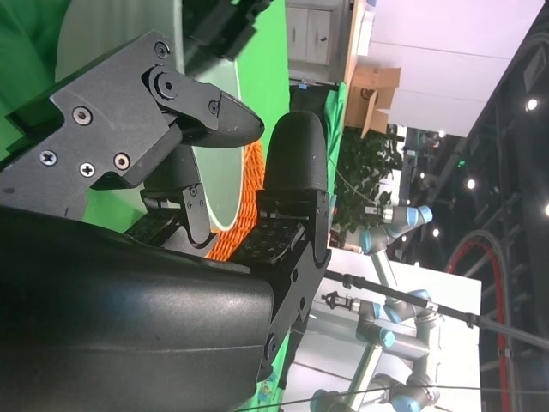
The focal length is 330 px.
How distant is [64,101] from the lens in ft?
0.21

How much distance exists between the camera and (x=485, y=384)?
3973 millimetres

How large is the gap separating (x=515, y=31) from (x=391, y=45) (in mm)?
748

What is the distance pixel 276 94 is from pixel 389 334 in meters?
1.19

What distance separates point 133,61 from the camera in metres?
0.08

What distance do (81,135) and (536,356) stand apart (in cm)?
436.0

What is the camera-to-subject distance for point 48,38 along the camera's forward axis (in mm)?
219

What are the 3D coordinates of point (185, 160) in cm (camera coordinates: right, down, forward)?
(-4.0, -1.9, 14.3)

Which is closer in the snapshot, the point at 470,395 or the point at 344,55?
the point at 470,395

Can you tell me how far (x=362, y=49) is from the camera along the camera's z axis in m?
2.29

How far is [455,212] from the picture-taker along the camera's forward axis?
5272 mm

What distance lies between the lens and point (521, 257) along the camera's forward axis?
3.81 meters

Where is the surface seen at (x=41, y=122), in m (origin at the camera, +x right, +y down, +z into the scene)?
(-0.049, -0.017, 0.068)

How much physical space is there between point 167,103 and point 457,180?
5.99 metres

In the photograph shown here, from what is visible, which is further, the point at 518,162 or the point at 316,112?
the point at 518,162

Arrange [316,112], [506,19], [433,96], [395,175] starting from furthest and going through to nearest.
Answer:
1. [395,175]
2. [433,96]
3. [506,19]
4. [316,112]

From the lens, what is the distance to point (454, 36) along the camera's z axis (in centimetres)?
219.9

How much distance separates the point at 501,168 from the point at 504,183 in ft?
0.78

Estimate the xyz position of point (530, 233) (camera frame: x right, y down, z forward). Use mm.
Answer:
(2791, 322, 3653)

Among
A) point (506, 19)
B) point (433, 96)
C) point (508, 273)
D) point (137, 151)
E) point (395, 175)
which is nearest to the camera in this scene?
point (137, 151)

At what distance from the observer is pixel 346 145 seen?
472.8 centimetres

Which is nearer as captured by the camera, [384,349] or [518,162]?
[384,349]

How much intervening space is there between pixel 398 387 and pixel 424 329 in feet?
1.03
